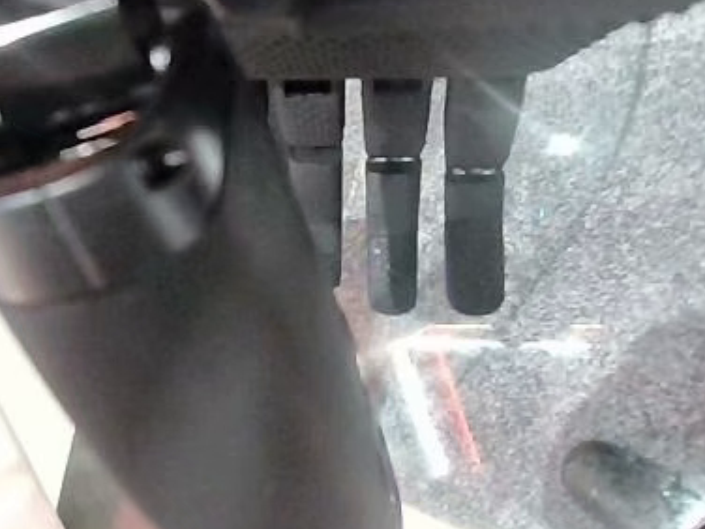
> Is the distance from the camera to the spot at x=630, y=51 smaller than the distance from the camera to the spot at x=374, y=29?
No.
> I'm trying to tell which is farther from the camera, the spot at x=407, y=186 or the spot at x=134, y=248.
spot at x=407, y=186
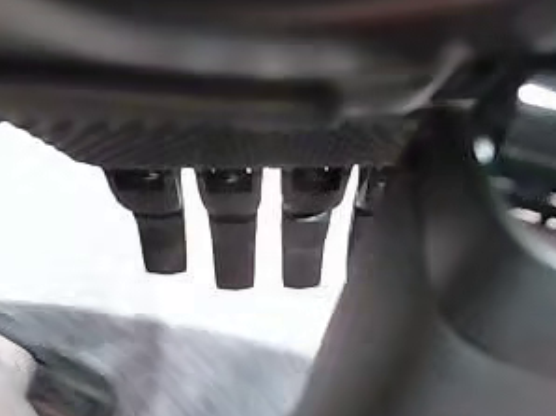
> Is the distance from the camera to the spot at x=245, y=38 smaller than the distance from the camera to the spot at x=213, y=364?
Yes.
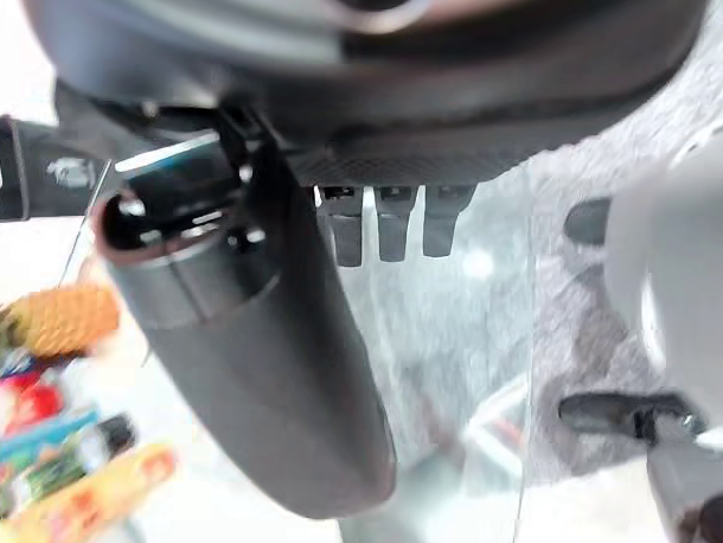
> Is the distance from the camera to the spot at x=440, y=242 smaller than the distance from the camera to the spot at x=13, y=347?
Yes.
